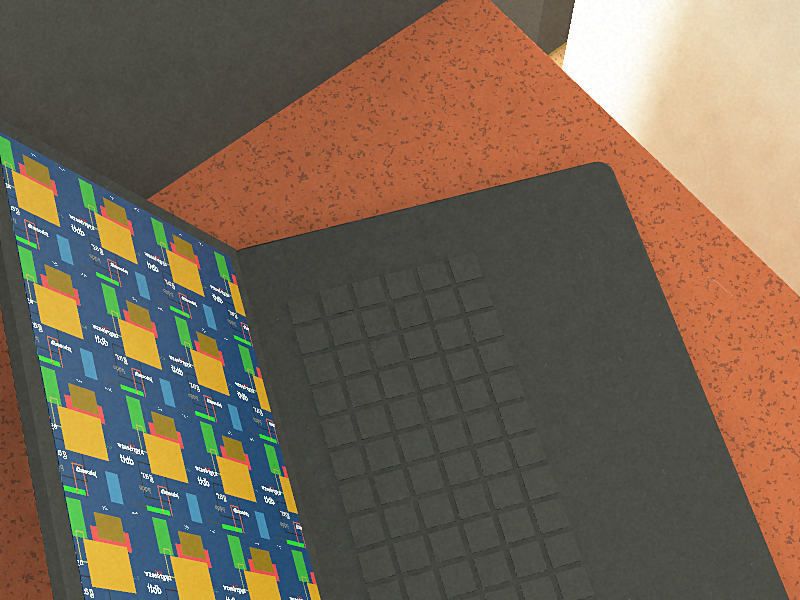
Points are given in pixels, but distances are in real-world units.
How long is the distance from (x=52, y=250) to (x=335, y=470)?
0.20 metres

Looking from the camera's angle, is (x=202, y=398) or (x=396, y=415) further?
(x=396, y=415)

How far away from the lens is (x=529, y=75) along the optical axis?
876mm

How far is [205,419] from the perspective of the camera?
27.02 inches

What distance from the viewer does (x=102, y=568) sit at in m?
0.56

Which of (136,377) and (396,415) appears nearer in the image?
(136,377)

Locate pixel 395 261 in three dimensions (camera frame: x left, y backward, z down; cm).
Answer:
(0.3, -80.5, -2.2)

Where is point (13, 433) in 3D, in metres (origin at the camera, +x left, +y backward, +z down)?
(0.211, -0.770, 0.073)

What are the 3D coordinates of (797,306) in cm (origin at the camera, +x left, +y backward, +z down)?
(-22.8, -80.8, 0.4)

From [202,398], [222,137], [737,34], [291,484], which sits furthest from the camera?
[737,34]

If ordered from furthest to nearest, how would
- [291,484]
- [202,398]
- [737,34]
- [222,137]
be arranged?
[737,34] → [222,137] → [291,484] → [202,398]

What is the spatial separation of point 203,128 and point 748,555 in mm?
386

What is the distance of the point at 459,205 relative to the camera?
2.695 feet

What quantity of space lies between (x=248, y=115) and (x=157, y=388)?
0.24 meters

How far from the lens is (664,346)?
0.78 m

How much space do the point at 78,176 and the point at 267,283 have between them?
151 mm

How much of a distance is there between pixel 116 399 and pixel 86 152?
189mm

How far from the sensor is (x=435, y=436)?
2.485 ft

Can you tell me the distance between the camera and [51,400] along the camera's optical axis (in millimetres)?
577

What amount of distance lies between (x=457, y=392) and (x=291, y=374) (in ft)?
0.30

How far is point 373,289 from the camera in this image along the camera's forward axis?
2.611ft

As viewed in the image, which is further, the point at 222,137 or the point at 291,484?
the point at 222,137

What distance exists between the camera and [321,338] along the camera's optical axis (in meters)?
0.78
